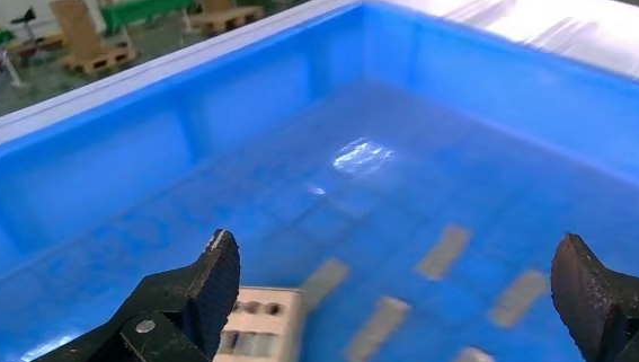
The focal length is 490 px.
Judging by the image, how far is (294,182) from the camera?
1.193 ft

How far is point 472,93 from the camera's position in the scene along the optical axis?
41.1 cm

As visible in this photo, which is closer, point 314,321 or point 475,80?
point 314,321

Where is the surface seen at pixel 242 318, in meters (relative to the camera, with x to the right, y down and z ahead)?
(-0.039, 0.071, 0.253)

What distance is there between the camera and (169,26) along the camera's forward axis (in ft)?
12.50

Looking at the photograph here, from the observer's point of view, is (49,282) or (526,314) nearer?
(526,314)

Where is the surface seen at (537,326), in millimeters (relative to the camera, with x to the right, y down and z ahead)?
(117, 78, 248)

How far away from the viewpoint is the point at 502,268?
0.28 meters

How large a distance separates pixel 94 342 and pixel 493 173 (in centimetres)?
30.9

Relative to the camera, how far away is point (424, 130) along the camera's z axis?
40.7 centimetres

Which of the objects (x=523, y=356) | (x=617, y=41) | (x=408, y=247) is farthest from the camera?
(x=617, y=41)

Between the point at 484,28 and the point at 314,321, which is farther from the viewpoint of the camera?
the point at 484,28

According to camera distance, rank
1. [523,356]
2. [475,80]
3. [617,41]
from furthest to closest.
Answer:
[617,41] > [475,80] > [523,356]

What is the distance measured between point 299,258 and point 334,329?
0.06m

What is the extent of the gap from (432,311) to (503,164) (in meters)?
0.15

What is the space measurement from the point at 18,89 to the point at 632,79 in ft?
12.81

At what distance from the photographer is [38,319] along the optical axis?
284mm

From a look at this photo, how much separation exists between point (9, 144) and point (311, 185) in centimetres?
18.1

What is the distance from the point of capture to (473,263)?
0.945 feet

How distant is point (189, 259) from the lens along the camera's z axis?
0.31 metres

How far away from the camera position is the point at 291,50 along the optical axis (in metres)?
0.41

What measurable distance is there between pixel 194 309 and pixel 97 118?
0.781 feet

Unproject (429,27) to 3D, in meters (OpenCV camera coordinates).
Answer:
(0.093, -0.128, 0.414)
